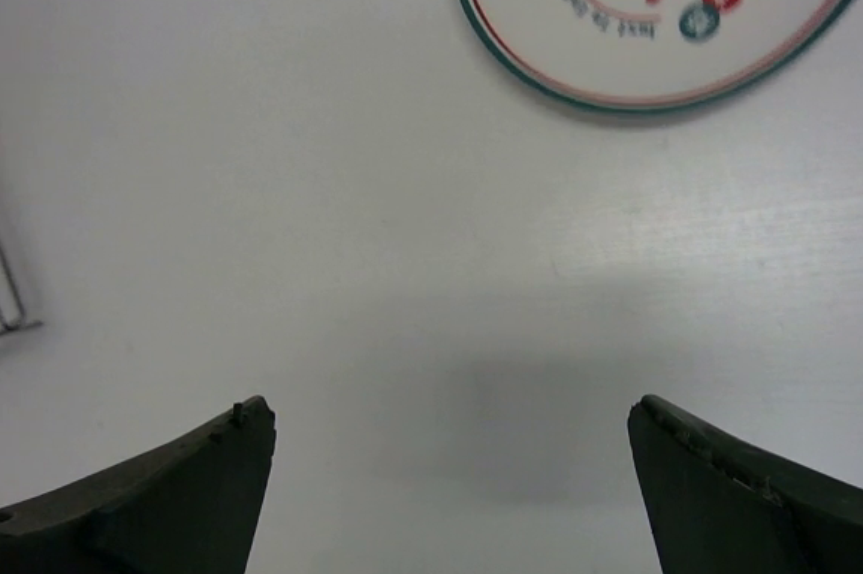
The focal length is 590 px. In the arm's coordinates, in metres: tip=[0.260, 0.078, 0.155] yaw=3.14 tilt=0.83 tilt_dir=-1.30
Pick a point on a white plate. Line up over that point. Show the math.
White plate: pixel (607, 32)
Where the gripper would land: (540, 341)
Error right in the picture ≈ 0.035 m
Error up in the picture ≈ 0.151 m
Picture right, in the arm's axes = (cos(yaw), sin(yaw)) = (cos(3.14), sin(3.14)) = (-1.000, 0.002)
Picture up, in the arm's axes = (-sin(yaw), cos(yaw)) = (-0.002, -1.000)
Move = error right × picture right + error up × picture up = 0.035 × (-1.000, 0.002) + 0.151 × (-0.002, -1.000) = (-0.035, -0.151) m
New position = tip + move = (0.260, 0.078) + (-0.035, -0.151) = (0.225, -0.073) m
Distance to move = √((-0.035)² + (-0.151)²) = 0.155 m
Lined up before moving (within 0.02 m)? 0.155 ≥ 0.02, so no
